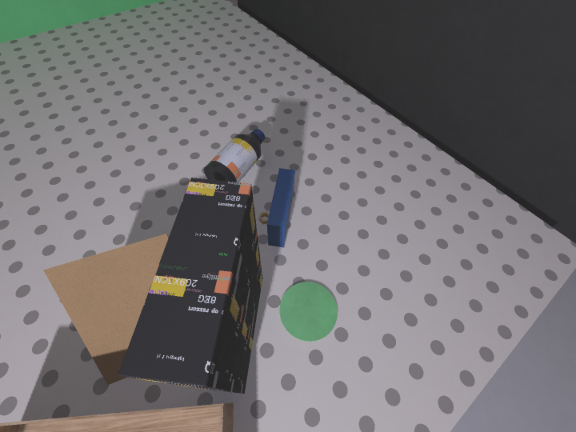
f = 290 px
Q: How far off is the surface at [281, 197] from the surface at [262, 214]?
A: 2.8 in.
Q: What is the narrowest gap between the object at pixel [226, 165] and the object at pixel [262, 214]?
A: 2.8 in.
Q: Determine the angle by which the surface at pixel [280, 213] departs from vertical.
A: 90°.
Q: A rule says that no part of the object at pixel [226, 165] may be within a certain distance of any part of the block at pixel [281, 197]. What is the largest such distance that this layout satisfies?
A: 2.7 in.
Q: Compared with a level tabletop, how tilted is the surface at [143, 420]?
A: 0°.
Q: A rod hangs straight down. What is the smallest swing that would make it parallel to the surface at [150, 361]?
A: 90°.
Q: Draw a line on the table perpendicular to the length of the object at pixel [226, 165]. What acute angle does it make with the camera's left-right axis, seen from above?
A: 27°.
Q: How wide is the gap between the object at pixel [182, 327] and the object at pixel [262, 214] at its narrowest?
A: 4.0 in.
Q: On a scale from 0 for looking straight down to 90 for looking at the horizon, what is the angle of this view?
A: 33°.
